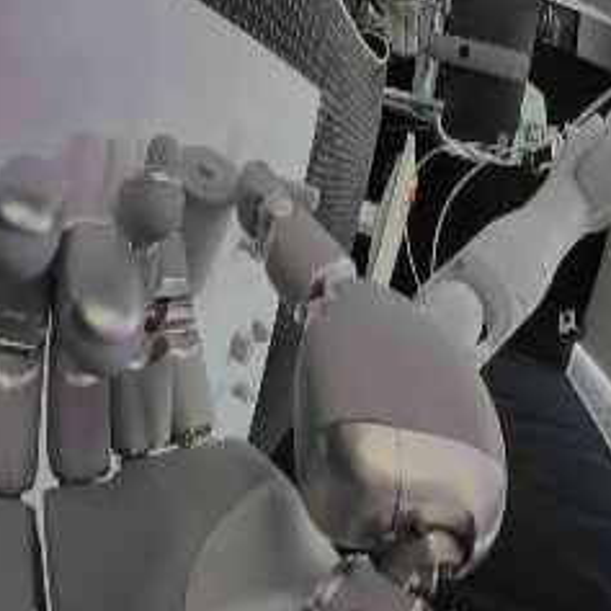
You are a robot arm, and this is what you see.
1. Of pixel (357, 184) and pixel (516, 251), which sits deeper in the scene?
pixel (357, 184)
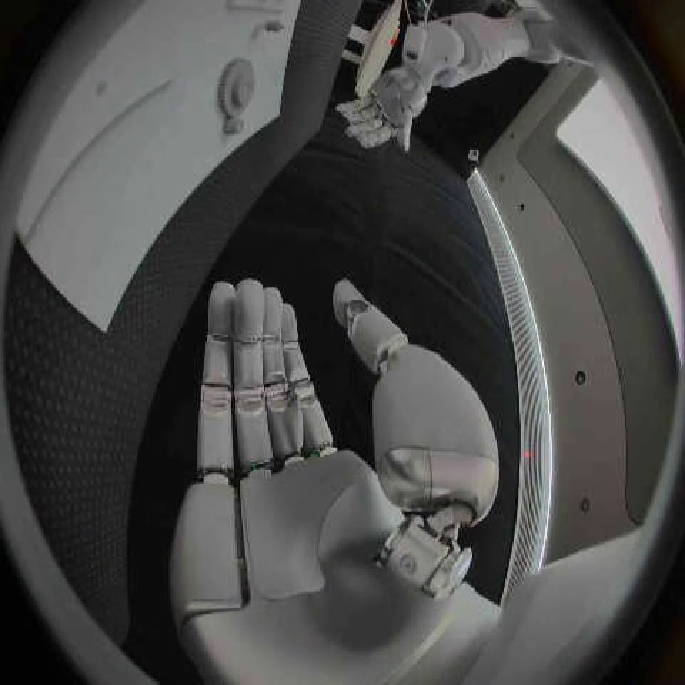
2. Of pixel (306, 281) and pixel (440, 201), which sits deeper in the scene?
pixel (440, 201)
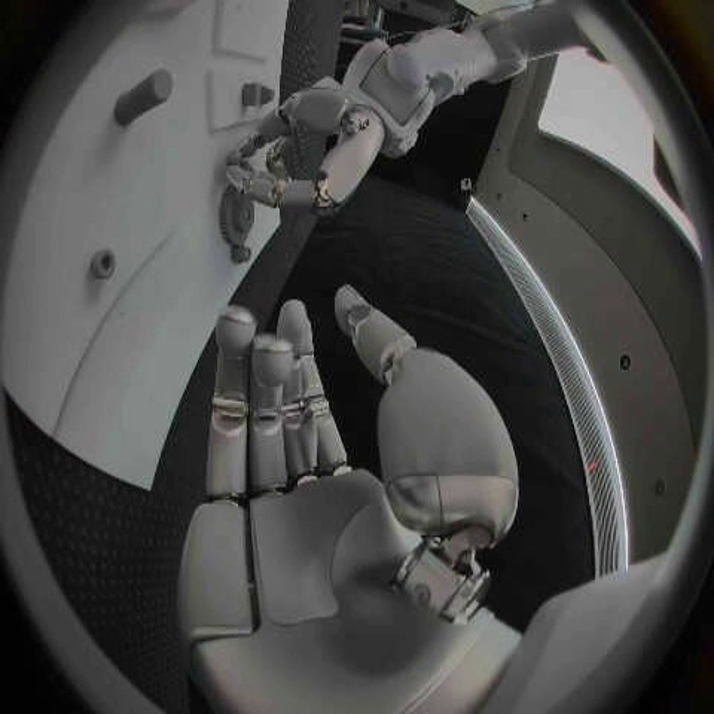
3. Of pixel (197, 485) and pixel (485, 301), which sits deeper in the scene?
pixel (485, 301)
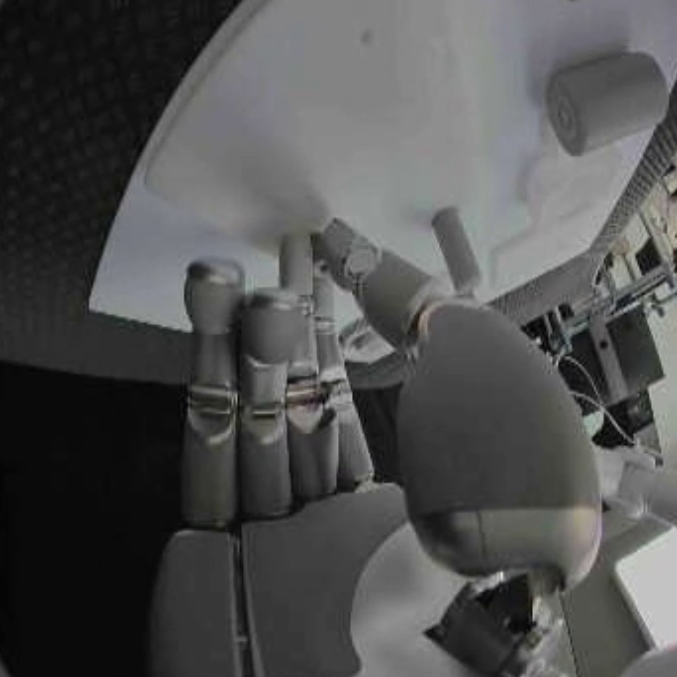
4. Of pixel (483, 238) and pixel (246, 212), which sits deeper in the scene?
pixel (483, 238)
